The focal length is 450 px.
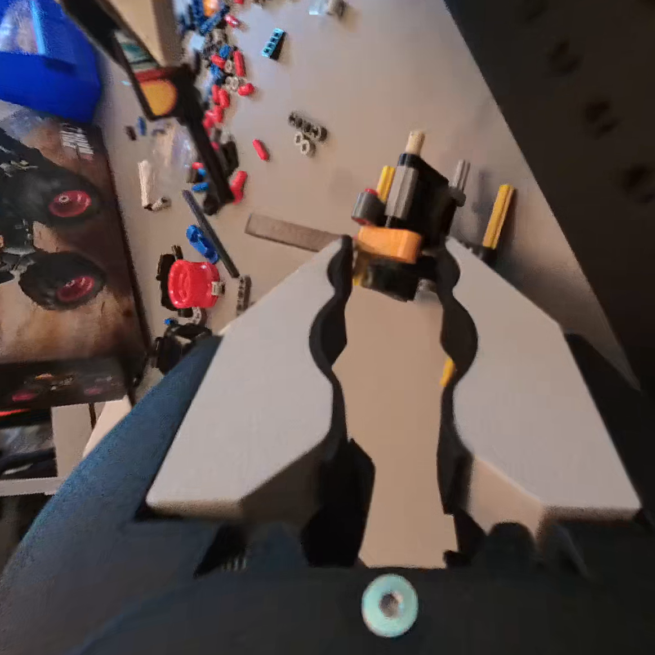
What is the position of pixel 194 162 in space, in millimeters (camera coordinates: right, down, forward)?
(-90, -117, 323)

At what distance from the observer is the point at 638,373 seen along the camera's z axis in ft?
0.364

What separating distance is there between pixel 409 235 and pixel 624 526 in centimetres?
8.9

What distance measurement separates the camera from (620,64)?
0.331ft

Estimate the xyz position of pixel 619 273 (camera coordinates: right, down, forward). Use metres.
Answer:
(0.077, -0.015, 0.108)

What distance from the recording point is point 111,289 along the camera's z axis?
1.309 feet

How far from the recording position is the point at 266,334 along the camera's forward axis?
9.7 centimetres

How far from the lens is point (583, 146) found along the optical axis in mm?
111

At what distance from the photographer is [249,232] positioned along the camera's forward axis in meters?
0.185

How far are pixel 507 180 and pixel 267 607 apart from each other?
0.143m

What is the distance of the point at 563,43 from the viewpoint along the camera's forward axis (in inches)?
4.40

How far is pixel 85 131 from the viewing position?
470mm

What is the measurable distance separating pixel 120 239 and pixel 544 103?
0.392 metres

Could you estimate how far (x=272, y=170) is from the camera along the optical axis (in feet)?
0.845

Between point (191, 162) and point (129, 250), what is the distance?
138 millimetres

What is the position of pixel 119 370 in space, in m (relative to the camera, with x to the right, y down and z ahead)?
(-0.160, 0.030, 0.393)
